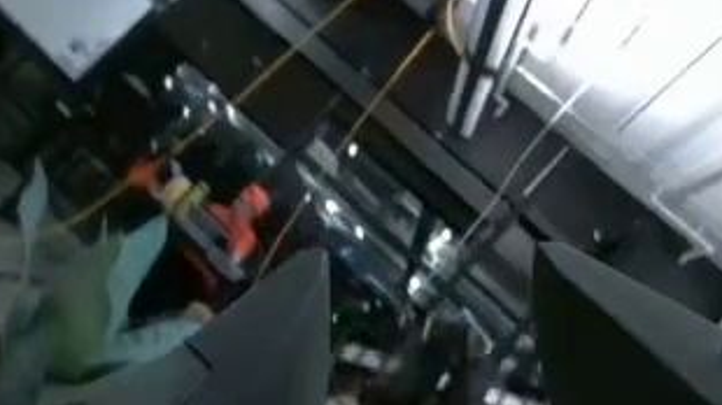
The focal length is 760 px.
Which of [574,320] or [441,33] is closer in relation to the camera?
[574,320]

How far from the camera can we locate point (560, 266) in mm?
97

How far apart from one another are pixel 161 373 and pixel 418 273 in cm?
488.6

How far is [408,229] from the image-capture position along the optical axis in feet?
16.259

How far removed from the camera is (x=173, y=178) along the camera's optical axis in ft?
15.685

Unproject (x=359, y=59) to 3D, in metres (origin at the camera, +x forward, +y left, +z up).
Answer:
(5.127, 0.009, 0.986)

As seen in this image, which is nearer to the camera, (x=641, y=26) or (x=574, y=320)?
(x=574, y=320)

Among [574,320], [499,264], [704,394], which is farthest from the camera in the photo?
[499,264]

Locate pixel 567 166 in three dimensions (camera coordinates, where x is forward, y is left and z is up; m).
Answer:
(5.115, -1.396, 0.250)

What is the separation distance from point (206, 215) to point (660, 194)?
9.194ft

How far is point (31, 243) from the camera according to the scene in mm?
516

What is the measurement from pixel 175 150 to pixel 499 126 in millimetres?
2164

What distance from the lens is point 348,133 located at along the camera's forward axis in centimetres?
502.8

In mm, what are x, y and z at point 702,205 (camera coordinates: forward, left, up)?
(4288, -1937, -16)

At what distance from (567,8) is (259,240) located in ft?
7.615

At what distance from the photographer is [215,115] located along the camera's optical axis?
4899mm

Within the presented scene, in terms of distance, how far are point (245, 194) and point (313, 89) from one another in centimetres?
84.6

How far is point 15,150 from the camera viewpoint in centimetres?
487.7

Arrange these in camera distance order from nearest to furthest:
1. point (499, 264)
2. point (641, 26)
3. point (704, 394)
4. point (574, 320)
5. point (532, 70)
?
1. point (704, 394)
2. point (574, 320)
3. point (641, 26)
4. point (532, 70)
5. point (499, 264)

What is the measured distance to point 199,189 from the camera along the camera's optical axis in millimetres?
4755

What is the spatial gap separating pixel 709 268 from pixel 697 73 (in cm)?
196.3

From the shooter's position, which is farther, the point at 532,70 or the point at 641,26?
the point at 532,70

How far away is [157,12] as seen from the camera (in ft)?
16.379
